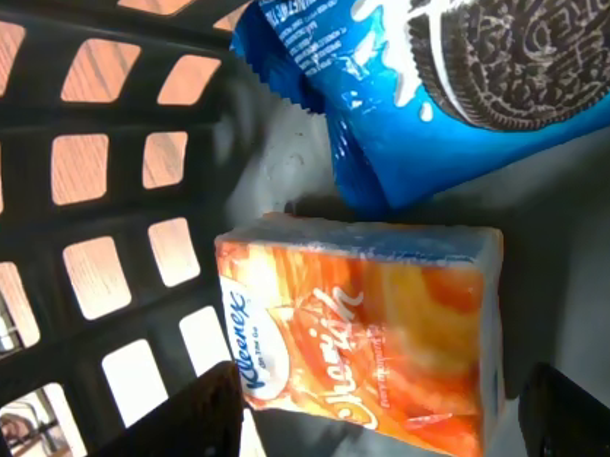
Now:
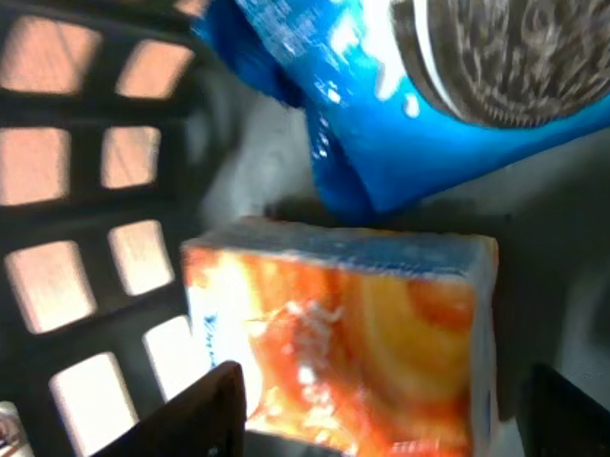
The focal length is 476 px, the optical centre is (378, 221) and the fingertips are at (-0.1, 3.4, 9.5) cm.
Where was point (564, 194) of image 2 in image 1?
[562, 189]
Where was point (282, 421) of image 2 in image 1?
[307, 399]
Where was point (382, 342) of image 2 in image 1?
[400, 323]
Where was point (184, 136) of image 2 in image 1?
[212, 140]
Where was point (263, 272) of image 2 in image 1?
[290, 262]
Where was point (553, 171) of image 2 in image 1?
[552, 168]
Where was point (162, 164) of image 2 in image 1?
[189, 166]
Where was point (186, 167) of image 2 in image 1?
[213, 168]
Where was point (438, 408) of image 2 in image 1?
[450, 382]
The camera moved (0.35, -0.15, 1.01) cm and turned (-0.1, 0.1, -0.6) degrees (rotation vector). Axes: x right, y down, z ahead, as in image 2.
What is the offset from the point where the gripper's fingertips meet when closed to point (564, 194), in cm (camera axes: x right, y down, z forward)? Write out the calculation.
Same point in image 1: (562, 189)
Lens distortion: small
Without the rotation = (562, 189) rotated by (0.1, -0.1, 0.6) degrees = (561, 190)
Shift in y = 190 - 194 = -4 px, too small to triangulate
Depth by eye ≈ 10.1 cm
Right of the camera = (x - centre x) · depth / focal length = (564 - 378) · 10.1 / 476 = 3.9 cm
Down from the camera = (y - centre y) · depth / focal length = (194 - 221) · 10.1 / 476 = -0.6 cm
From the fingertips = (right, down, depth) - fingertips = (3.9, -0.6, 10.1) - (-0.1, 3.4, 9.5) = (4.0, -4.0, 0.6) cm
Between the fingers? no
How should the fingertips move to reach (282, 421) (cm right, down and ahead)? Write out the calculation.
Same point in image 1: (307, 399)
Lens distortion: small
Without the rotation = (307, 399) rotated by (0.1, -0.1, 0.6) degrees = (304, 397)
Shift in y = 397 - 421 = -24 px
Pixels from centre = 397 - 221 = 176 px
Depth = (focal length · move down - pixels from centre · move ahead) / shift = (476 · (-0.15) - 176 · 1.01) / (-24) = (-71.4 - 177.76) / (-24) = -249.16 / (-24) = 10.4 cm
Right of the camera = (x - centre x) · depth / focal length = (282 - 378) · 10.4 / 476 = -2.1 cm
Down from the camera = (y - centre y) · depth / focal length = (421 - 221) · 10.4 / 476 = 4.4 cm
From the fingertips = (right, down, depth) - fingertips = (-2.1, 4.4, 10.4) - (-0.1, 3.4, 9.5) = (-2.0, 1.0, 0.9) cm
Between the fingers? maybe
